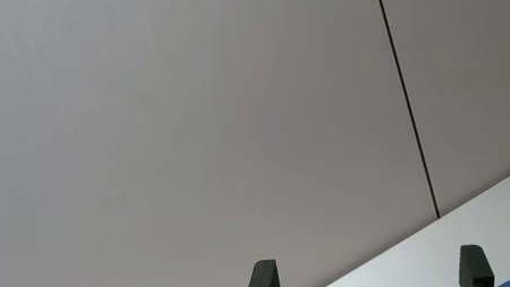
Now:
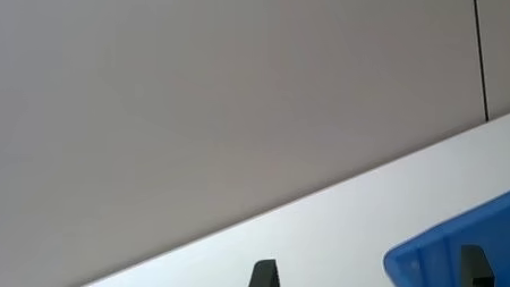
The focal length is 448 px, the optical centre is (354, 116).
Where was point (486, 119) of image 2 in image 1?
[437, 215]
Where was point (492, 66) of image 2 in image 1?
[432, 165]
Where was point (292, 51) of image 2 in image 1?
[227, 180]
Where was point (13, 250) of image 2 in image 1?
out of view
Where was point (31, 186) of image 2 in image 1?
out of view
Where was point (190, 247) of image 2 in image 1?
out of view
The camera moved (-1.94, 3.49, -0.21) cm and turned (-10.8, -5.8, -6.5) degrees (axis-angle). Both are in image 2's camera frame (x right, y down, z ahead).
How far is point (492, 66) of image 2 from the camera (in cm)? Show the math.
Match in image 1: (432, 165)
Lens distortion: small
With the camera's turn undone = (432, 165) rotated by (10.8, 5.8, 6.5) degrees = (478, 92)
Parallax in y = 92 - 66 = 26 px
Pixels from centre = 92 - 116 = -24 px
Depth = (focal length · move down - pixels from centre · move ahead) / parallax = (448 · 3.49 - (-24) · (-0.21)) / 26 = (1563.52 - 5.04) / 26 = 1558.48 / 26 = 59.9 cm
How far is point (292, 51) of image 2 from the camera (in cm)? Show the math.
Match in image 1: (227, 180)
Lens distortion: small
With the camera's turn undone = (227, 180) rotated by (10.8, 5.8, 6.5) degrees = (274, 83)
Parallax in y = 83 - 51 = 32 px
Pixels from centre = 83 - 116 = -33 px
Depth = (focal length · move down - pixels from centre · move ahead) / parallax = (448 · 3.49 - (-33) · (-0.21)) / 32 = (1563.52 - 6.93) / 32 = 1556.59 / 32 = 48.6 cm
